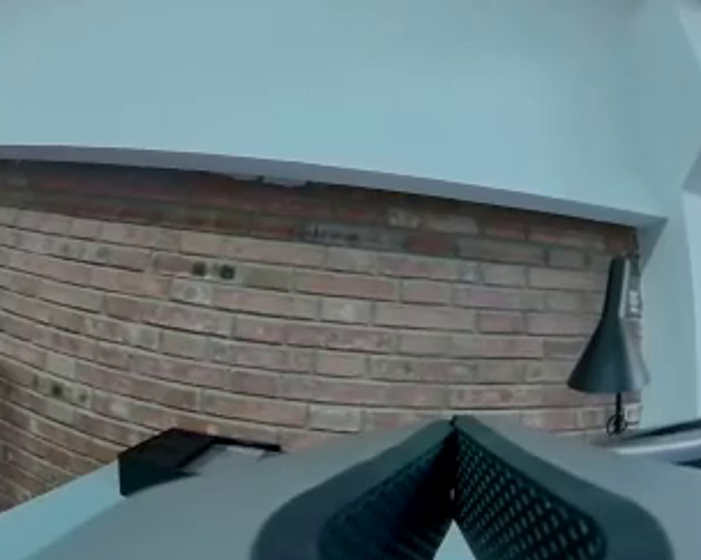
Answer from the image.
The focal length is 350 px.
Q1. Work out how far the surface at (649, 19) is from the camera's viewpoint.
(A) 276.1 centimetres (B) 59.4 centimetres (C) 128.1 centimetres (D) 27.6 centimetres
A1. B

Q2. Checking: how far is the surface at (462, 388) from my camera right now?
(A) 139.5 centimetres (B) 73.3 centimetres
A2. B

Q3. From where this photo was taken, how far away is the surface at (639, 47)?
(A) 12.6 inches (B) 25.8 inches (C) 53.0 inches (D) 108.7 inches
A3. B

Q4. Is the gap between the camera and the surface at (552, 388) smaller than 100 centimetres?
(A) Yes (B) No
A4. A

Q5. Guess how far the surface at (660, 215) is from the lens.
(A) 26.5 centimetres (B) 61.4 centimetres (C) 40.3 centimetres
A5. B

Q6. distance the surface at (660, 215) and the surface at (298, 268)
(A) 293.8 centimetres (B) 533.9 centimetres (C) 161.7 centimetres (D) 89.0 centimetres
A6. D

